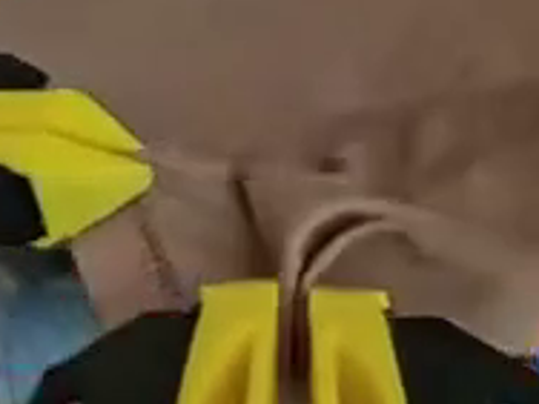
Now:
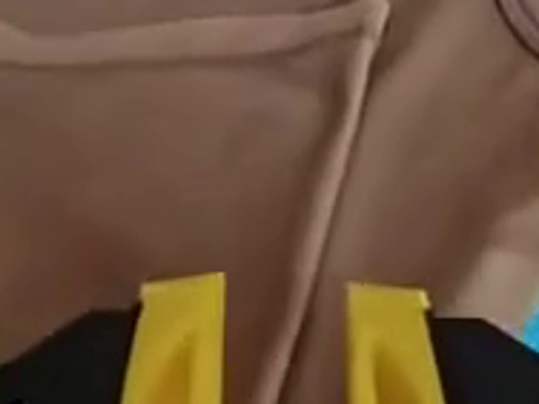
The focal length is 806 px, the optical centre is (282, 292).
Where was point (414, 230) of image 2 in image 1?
out of view
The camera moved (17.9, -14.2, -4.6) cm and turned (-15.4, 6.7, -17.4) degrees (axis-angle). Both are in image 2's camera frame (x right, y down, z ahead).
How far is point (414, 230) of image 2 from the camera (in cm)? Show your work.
Same point in image 1: out of view, so can't triangulate
Estimated depth ~ 31.7 cm
